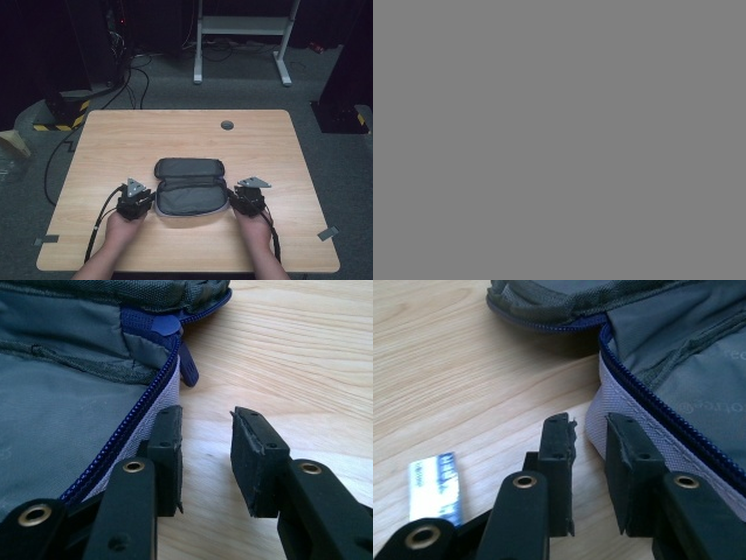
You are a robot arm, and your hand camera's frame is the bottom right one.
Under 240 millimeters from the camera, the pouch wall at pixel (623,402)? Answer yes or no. yes
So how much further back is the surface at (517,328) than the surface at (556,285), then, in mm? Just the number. 41
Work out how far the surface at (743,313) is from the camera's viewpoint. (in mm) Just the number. 173
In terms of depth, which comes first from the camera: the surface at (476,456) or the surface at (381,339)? surface at (476,456)
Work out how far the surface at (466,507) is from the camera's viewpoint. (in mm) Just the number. 114
